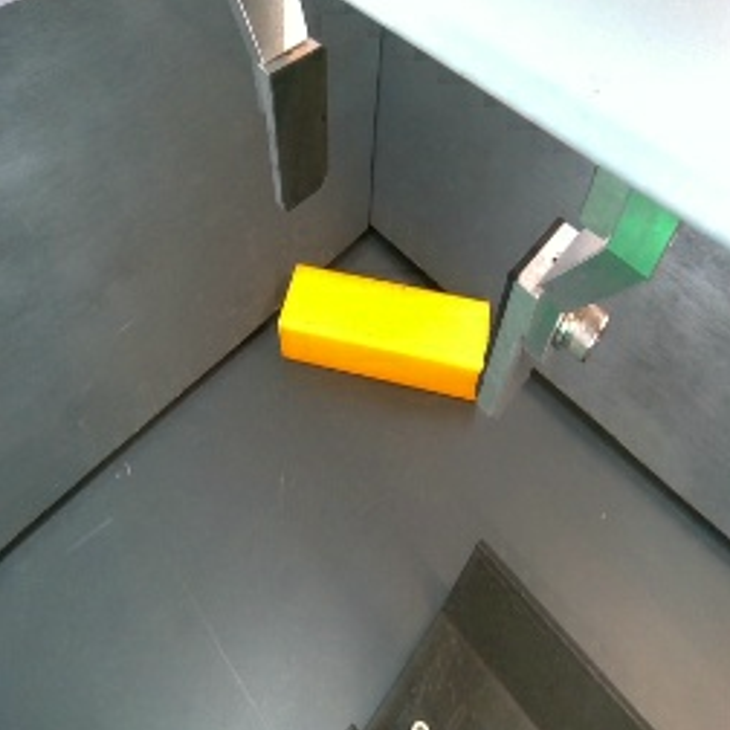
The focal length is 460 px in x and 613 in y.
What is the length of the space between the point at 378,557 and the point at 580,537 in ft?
0.426

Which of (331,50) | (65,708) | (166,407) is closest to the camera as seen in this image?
(65,708)

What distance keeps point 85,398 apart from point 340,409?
0.171 meters

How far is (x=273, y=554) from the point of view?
0.929 feet

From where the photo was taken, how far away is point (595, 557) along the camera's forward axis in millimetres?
283

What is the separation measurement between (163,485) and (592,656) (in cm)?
27.7

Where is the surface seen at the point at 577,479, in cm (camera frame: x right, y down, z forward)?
(14.4, 5.8, 30.7)

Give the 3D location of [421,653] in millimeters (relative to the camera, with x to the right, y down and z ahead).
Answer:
(31, 121, 252)

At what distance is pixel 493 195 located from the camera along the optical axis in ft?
1.154

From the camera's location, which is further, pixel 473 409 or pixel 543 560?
pixel 473 409

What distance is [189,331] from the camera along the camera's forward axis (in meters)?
0.328

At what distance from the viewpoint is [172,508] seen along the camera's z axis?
0.296 metres

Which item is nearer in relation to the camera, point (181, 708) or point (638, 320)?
point (181, 708)

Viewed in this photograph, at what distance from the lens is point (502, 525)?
0.292m

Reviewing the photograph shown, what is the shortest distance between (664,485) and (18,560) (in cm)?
42.2

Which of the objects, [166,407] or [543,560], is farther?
[166,407]

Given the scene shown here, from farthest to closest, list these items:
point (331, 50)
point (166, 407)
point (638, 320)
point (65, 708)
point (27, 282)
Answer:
point (331, 50), point (166, 407), point (638, 320), point (27, 282), point (65, 708)

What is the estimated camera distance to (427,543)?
0.287 metres

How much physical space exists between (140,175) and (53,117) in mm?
53

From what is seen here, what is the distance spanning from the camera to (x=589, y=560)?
0.282 m

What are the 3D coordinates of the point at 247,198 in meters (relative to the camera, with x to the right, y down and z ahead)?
(-0.090, -0.096, 0.345)

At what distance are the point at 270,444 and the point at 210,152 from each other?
0.166 metres

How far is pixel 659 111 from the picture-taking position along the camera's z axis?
0.059 meters
